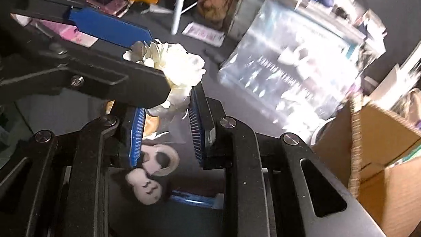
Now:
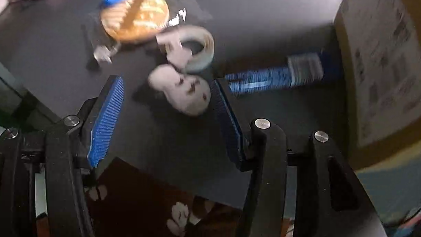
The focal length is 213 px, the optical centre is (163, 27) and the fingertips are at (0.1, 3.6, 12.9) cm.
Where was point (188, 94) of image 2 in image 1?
[147, 193]
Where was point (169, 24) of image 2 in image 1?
[154, 137]
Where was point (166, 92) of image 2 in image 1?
[134, 188]
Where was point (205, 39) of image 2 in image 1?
[173, 159]
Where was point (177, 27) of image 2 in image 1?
[158, 141]
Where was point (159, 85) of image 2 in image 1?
[132, 182]
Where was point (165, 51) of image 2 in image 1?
[143, 159]
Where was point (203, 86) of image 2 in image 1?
[158, 190]
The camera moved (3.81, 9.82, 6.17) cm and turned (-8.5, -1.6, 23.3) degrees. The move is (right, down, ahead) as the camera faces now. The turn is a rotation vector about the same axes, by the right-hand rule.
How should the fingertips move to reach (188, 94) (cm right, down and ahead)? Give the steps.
Same point in image 1: (147, 193)
Lens distortion: too large to triangulate
Depth by eye ≈ 14.0 cm
Right of the camera = (x - centre x) × depth / focal length = (188 - 163) × 14.0 / 213 = 1.6 cm
Down from the camera = (y - centre y) × depth / focal length = (94 - 27) × 14.0 / 213 = 4.4 cm
Offset = (right, down, depth) - fingertips = (1.6, 4.4, 14.0) - (0.1, 3.6, 12.9) = (1.5, 0.8, 1.1) cm
Between the fingers? maybe
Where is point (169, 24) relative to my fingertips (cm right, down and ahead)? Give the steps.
Same point in image 1: (154, 137)
Lens distortion: too large to triangulate
Depth by eye ≈ 20.7 cm
Right of the camera = (x - centre x) × depth / focal length = (169 - 163) × 20.7 / 213 = 0.6 cm
Down from the camera = (y - centre y) × depth / focal length = (24 - 27) × 20.7 / 213 = -0.3 cm
Offset = (right, down, depth) - fingertips = (0.6, -0.3, 20.7) - (0.1, 3.6, 12.9) = (0.5, -3.9, 7.8) cm
Between the fingers? no
